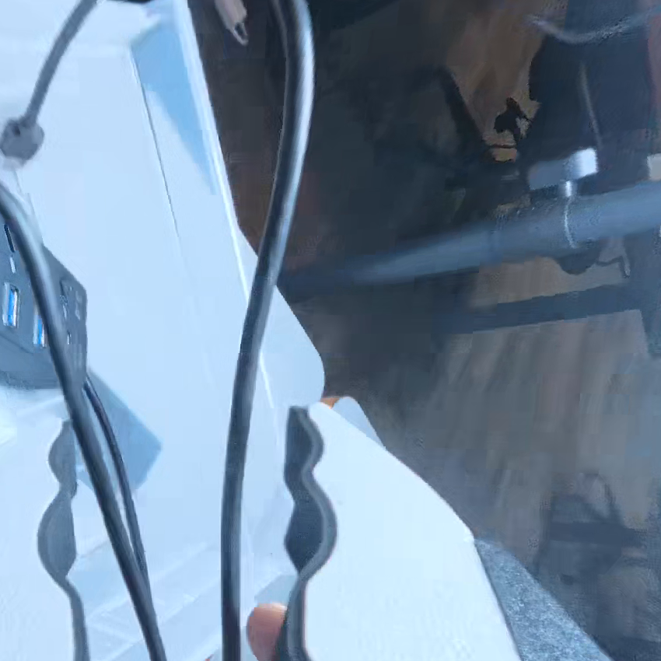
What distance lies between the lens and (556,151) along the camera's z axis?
207.6 cm

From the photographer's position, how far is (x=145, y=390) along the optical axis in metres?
0.316

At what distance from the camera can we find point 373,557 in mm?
88

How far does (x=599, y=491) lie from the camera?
370.4 cm

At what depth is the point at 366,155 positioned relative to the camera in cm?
201.6

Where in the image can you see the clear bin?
(168, 199)

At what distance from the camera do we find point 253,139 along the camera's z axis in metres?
1.585

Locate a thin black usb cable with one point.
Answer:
(257,280)

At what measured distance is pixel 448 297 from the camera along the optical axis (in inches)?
93.59

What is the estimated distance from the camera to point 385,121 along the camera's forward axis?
2.125 metres
